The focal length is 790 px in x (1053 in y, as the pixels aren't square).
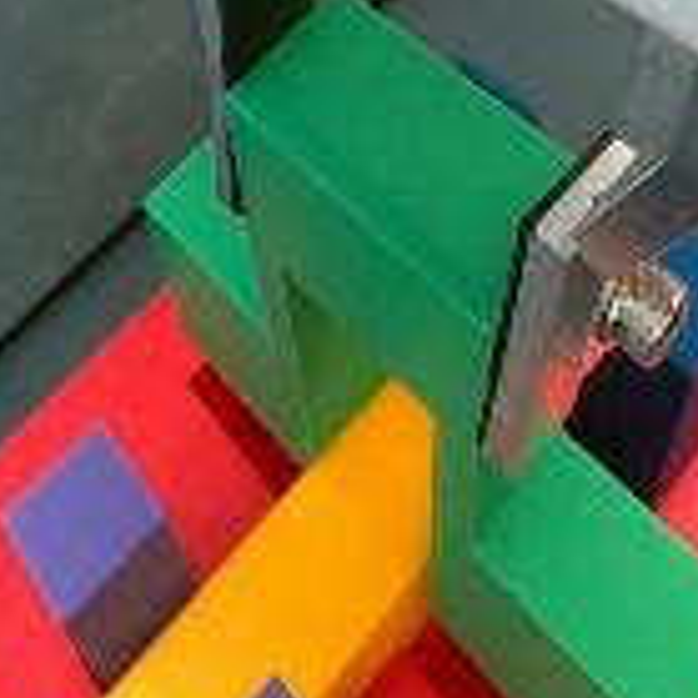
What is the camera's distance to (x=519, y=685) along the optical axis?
0.625 feet

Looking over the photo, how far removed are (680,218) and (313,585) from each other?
124 mm

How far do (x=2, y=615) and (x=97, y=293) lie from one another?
158 mm

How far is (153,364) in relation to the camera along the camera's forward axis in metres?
0.274

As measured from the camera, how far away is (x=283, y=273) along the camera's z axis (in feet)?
0.567

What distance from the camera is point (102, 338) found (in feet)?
1.167

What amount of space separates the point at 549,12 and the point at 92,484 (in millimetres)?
334

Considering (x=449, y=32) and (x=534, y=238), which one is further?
(x=449, y=32)

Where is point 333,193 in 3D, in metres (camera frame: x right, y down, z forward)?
(-0.003, -0.020, 0.139)

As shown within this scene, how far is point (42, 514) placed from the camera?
0.185 m

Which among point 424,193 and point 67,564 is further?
point 67,564

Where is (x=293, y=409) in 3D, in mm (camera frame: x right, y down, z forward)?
(-15, 12, 212)

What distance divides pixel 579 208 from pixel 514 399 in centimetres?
2.6

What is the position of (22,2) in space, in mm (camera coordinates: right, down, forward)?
(-147, -116, 360)

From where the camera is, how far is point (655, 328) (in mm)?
108

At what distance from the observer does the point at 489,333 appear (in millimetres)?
123

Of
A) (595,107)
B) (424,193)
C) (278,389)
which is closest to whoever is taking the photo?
(424,193)

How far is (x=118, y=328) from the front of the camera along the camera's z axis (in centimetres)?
35.8

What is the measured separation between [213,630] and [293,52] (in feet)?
0.349

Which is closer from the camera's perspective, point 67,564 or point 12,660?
point 67,564

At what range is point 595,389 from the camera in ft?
0.699

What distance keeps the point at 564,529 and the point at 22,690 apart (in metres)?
0.158

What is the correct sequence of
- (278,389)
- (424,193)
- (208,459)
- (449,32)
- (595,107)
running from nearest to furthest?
(424,193)
(278,389)
(208,459)
(595,107)
(449,32)
